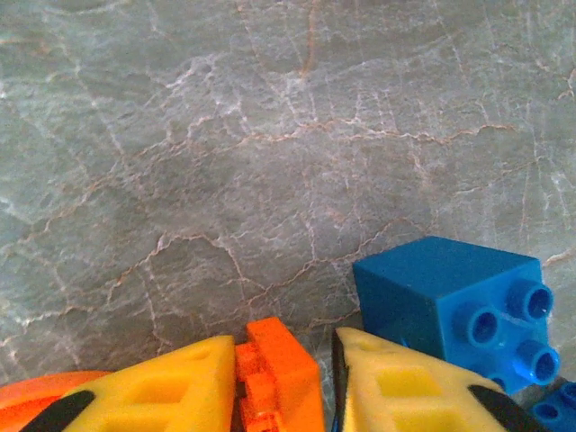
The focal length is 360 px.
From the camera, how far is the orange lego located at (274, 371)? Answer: In this image, the depth of the orange lego located at (274, 371) is roughly 73 millimetres.
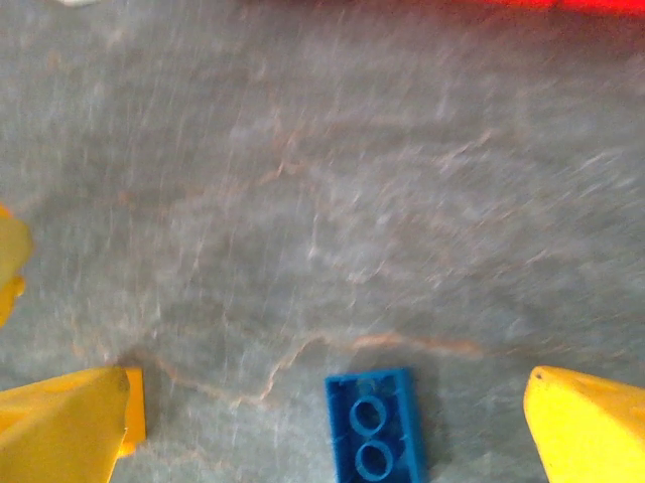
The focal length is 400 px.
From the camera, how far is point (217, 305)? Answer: In this image, the depth of point (217, 305) is roughly 216 millimetres.
